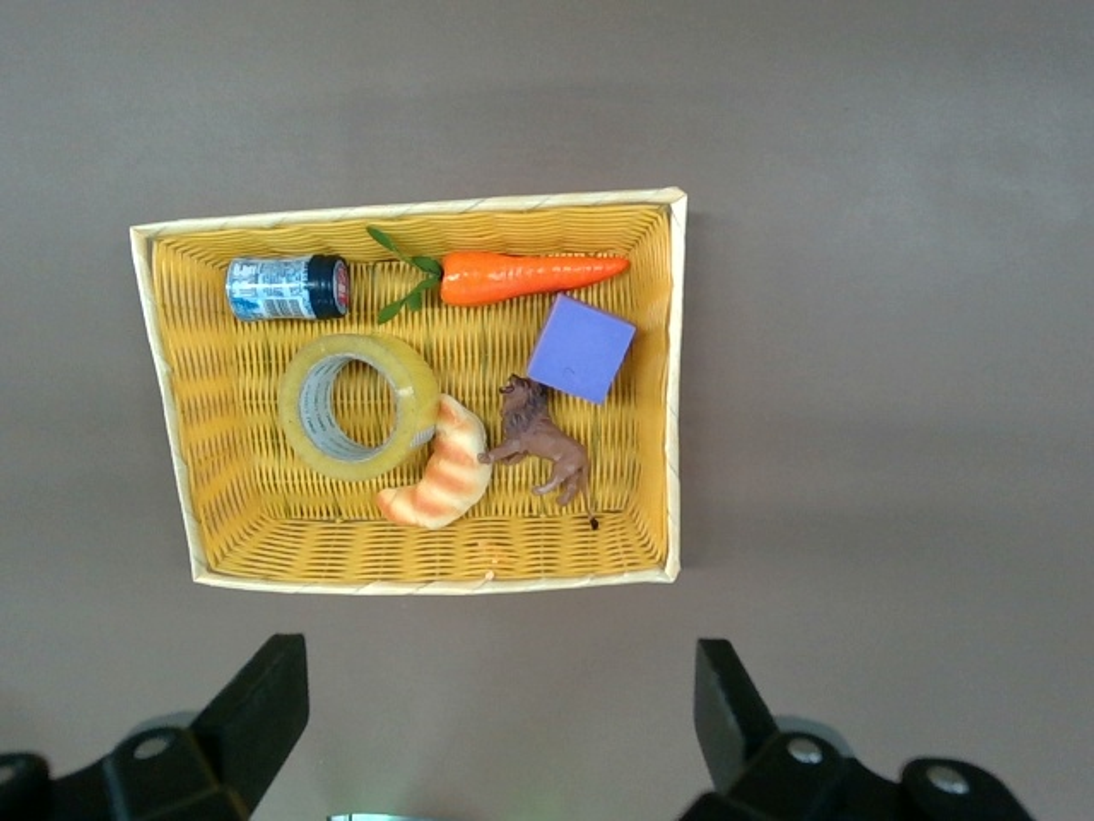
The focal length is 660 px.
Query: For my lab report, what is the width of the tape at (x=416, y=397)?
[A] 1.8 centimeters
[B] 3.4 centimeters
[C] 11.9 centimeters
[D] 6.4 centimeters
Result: C
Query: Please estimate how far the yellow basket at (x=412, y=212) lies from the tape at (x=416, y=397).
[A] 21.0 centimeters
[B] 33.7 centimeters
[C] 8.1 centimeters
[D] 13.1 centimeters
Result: D
